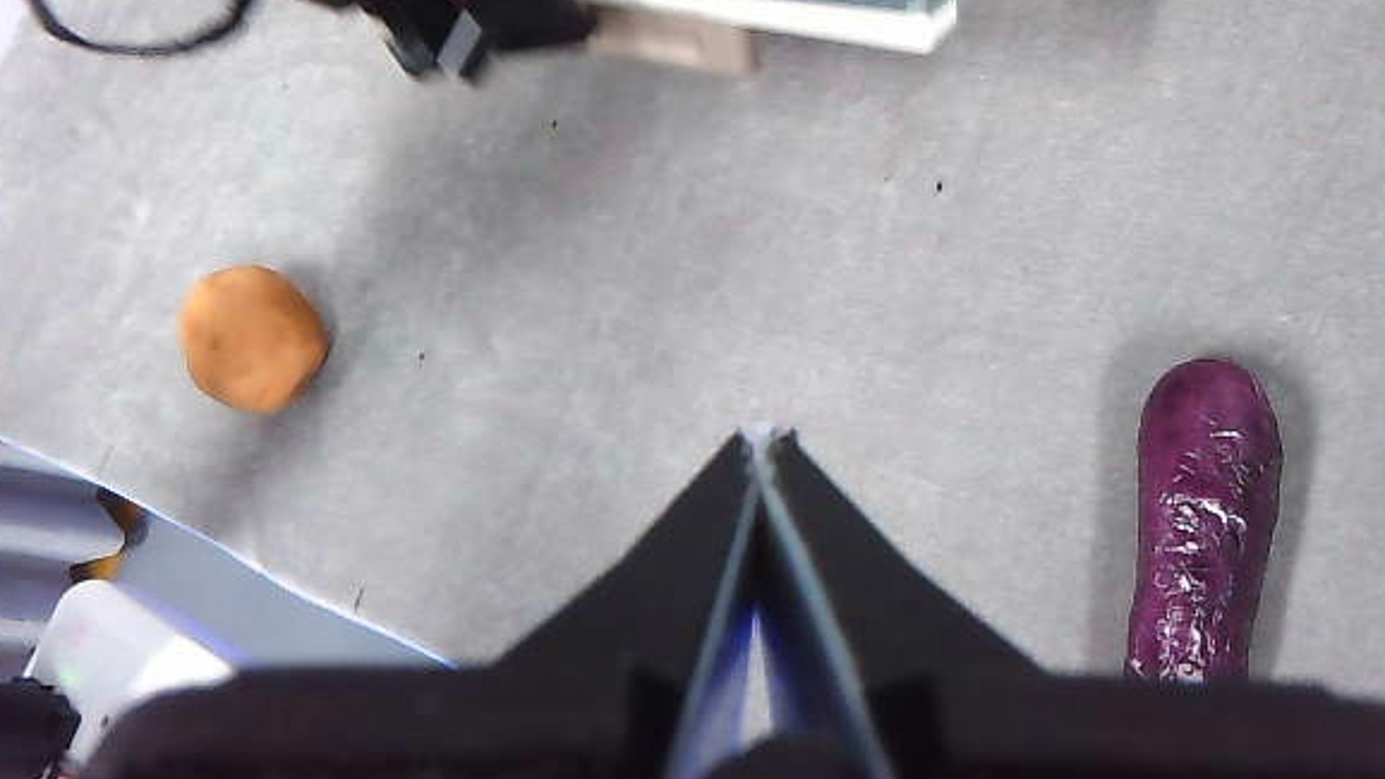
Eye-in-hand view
Suppose you stand behind the camera facing the same way. Which shoulder, left or right, is the potato closer to?
=> Left
In a list sorted by increasing x-coordinate, would an object exactly at the image centre come before or after the potato?
=> After
